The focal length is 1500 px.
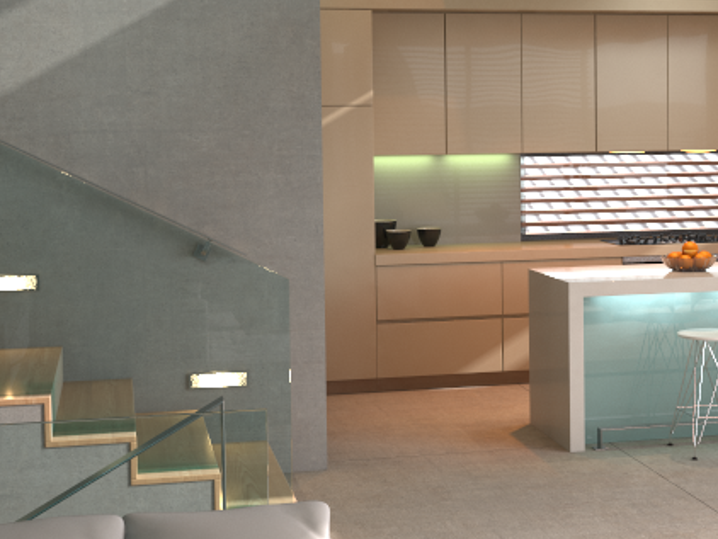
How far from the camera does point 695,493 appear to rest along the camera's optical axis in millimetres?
6976

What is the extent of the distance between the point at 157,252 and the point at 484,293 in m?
4.06

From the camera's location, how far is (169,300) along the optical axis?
621cm

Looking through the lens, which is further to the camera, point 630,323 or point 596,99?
point 596,99

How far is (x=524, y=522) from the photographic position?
21.6 ft

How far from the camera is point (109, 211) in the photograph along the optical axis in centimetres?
614

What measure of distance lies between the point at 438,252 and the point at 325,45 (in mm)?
1523

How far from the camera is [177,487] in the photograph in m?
4.14

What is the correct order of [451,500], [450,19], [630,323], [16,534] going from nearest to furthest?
[16,534] → [451,500] → [630,323] → [450,19]

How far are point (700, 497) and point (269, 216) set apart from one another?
250 centimetres

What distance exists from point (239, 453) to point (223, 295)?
2.14m

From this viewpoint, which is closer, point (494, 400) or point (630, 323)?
point (630, 323)

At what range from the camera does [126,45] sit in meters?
7.38

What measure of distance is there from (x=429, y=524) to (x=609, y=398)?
73.5 inches

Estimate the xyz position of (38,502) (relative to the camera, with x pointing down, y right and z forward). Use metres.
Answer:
(0.60, -0.83, 4.08)

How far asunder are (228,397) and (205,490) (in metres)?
2.14

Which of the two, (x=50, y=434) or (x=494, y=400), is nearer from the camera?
(x=50, y=434)

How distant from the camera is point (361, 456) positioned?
8003 millimetres

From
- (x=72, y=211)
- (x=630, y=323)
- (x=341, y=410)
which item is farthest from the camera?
(x=341, y=410)

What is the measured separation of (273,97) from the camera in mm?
7514

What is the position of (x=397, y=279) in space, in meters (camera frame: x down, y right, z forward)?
(0.06, 0.25, 9.79)

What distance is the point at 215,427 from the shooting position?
4.13 metres

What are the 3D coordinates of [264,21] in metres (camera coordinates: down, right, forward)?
(-1.23, -0.46, 7.47)
